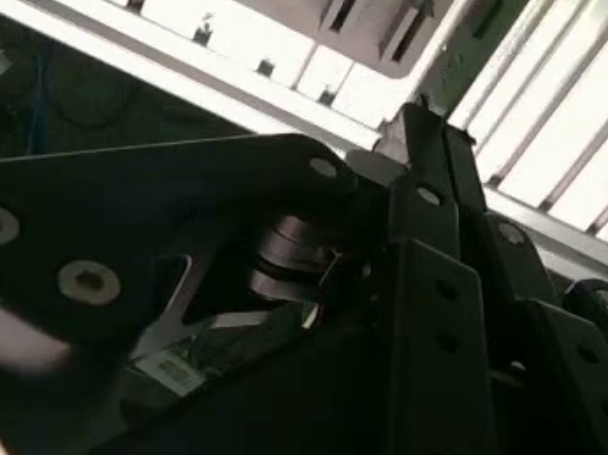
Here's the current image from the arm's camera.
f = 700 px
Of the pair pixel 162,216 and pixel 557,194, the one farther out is pixel 557,194.
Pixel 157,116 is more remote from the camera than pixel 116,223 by one hundred twenty-seven centimetres.
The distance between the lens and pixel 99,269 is eight centimetres.
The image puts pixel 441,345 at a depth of nine centimetres.
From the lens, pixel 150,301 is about eight centimetres away.
